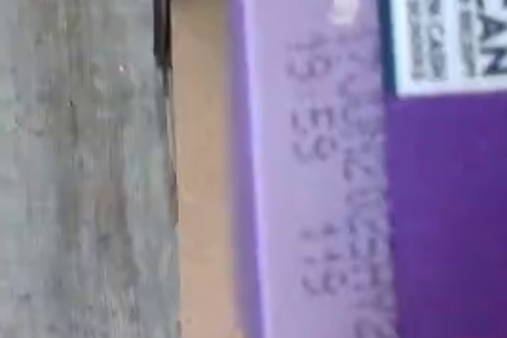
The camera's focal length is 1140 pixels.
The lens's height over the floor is 379 millimetres.
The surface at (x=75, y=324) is 0 millimetres above the floor.
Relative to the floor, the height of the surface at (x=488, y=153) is 277 millimetres.
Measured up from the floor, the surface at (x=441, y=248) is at 276 millimetres.
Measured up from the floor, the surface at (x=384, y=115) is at 276 millimetres.
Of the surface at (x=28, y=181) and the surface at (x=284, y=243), the surface at (x=28, y=181) is lower.
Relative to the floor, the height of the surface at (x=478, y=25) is 277 millimetres.
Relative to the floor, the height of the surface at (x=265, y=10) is 275 millimetres.
